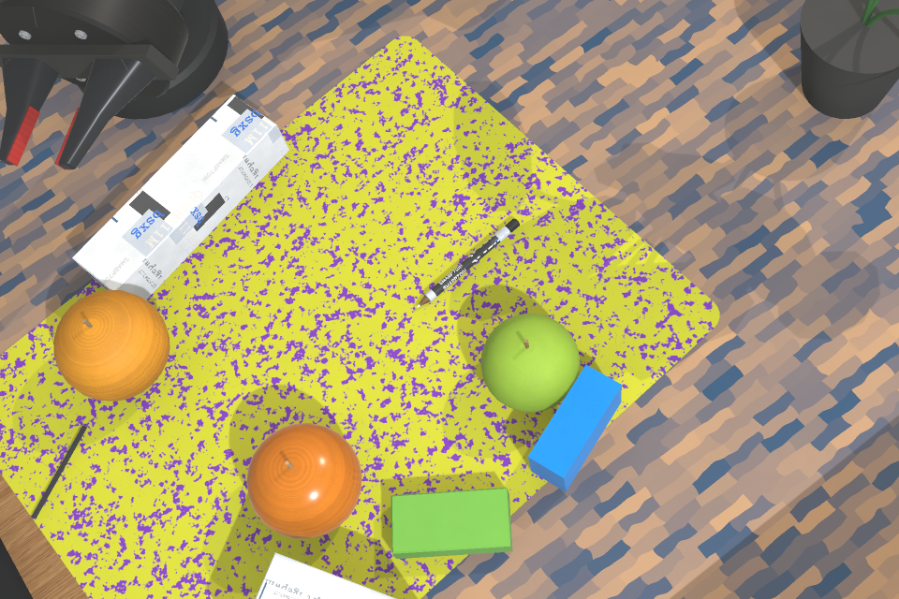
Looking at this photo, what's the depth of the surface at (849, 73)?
754 millimetres

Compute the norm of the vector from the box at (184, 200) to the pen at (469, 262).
216 millimetres

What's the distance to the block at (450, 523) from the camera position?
722 millimetres

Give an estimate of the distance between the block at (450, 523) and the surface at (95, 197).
395 millimetres

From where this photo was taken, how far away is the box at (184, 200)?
823 millimetres

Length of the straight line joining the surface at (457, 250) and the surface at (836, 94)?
292 millimetres

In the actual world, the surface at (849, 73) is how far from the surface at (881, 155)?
85 millimetres

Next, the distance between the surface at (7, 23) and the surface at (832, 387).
550 millimetres

